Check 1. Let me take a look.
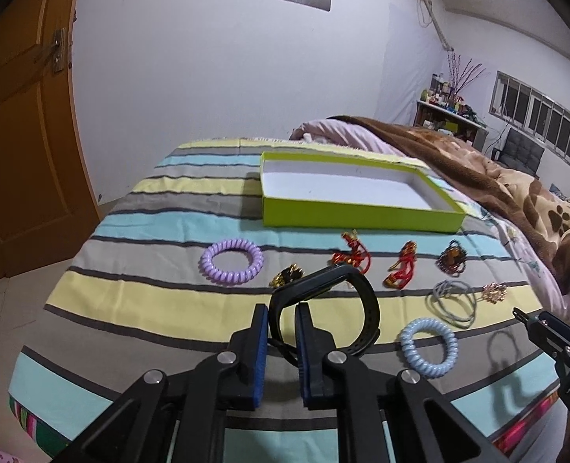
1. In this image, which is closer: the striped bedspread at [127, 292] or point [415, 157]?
the striped bedspread at [127, 292]
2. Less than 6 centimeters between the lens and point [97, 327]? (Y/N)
N
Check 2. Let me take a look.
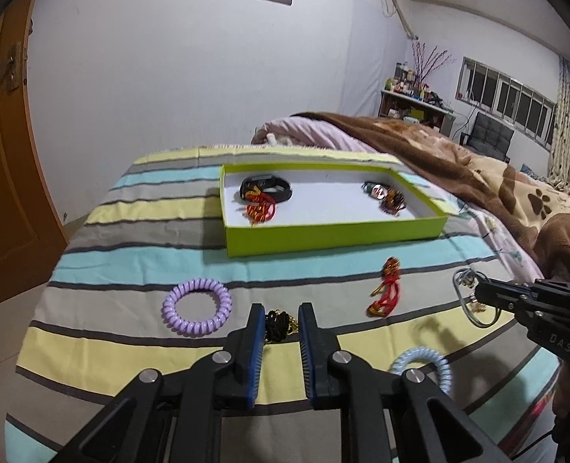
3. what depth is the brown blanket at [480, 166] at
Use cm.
76.3 centimeters
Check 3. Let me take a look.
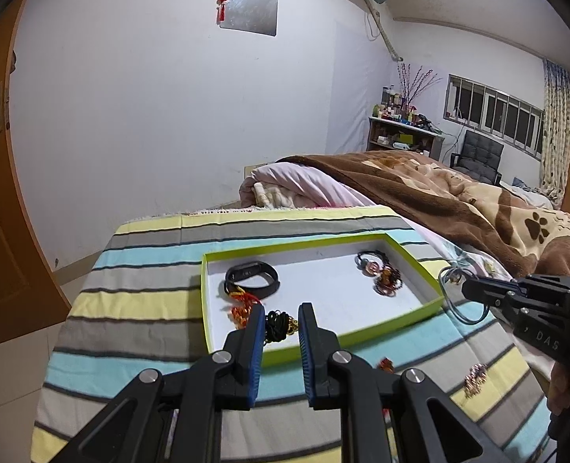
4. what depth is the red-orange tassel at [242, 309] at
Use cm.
24.3 centimeters
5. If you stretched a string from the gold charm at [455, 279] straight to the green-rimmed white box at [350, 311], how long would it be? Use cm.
12.8 centimeters
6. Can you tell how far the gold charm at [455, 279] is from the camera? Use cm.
16.8 centimeters
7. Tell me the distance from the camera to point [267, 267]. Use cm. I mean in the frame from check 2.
21.5 centimeters
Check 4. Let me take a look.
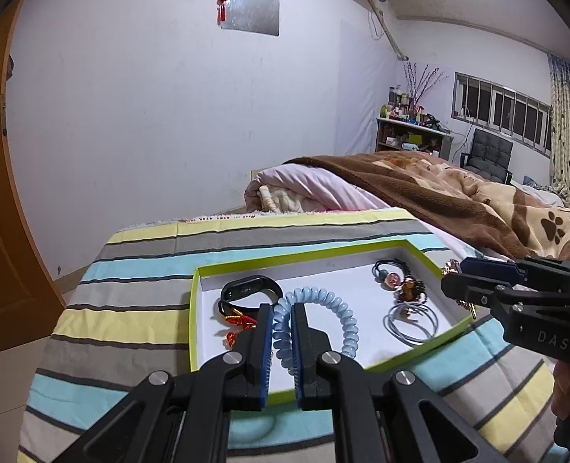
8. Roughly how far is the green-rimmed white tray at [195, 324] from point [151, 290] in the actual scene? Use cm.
10.3 centimeters
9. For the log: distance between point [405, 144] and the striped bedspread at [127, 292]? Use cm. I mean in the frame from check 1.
81.6 centimeters
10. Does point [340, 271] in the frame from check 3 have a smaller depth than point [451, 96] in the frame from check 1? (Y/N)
Y
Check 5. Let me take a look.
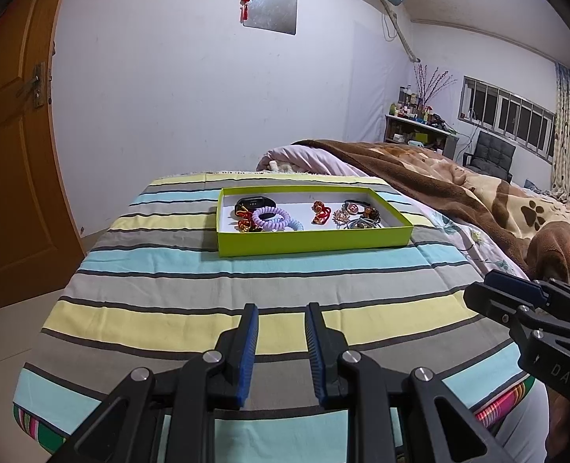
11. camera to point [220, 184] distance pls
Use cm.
49.0 centimeters
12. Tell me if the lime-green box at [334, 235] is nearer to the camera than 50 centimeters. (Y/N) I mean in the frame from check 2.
Y
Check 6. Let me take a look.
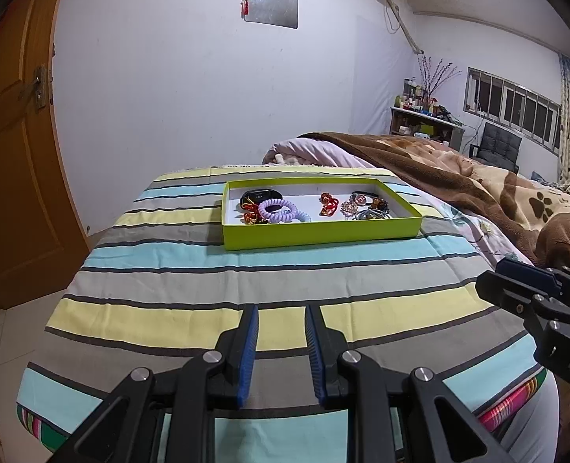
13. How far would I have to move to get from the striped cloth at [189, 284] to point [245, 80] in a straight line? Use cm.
138.2 centimeters
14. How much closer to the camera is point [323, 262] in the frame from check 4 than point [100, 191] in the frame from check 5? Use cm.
73.4 centimeters
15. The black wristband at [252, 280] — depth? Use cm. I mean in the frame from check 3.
29.8 centimeters
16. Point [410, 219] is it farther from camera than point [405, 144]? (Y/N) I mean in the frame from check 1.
N
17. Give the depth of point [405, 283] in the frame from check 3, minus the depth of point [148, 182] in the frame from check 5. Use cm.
-87.9 centimeters
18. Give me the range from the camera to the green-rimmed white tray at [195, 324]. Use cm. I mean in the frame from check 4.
18.8 centimeters
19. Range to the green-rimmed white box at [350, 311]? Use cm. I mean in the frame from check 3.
26.1 centimeters
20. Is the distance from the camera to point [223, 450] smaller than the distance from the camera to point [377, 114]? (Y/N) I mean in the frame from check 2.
Y
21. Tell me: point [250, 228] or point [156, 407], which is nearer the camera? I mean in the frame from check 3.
point [156, 407]
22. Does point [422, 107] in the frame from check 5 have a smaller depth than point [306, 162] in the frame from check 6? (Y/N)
N
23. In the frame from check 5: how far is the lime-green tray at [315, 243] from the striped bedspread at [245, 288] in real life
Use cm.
10.7 centimeters
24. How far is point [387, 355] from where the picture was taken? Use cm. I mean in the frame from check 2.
15.3 centimeters
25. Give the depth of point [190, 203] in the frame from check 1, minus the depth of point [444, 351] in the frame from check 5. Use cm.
10.0 centimeters
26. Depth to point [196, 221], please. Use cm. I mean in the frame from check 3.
42.0 centimeters
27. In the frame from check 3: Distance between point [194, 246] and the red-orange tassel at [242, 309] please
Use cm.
15.9 centimeters
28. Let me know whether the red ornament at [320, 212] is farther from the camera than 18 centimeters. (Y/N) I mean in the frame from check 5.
Y
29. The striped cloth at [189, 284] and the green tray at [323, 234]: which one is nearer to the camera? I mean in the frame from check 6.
the striped cloth
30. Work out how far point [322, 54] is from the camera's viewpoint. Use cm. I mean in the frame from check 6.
139.4 centimeters
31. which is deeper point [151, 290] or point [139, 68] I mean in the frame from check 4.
point [139, 68]
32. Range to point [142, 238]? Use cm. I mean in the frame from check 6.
29.3 centimeters
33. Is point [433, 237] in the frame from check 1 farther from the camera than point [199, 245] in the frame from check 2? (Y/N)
Y
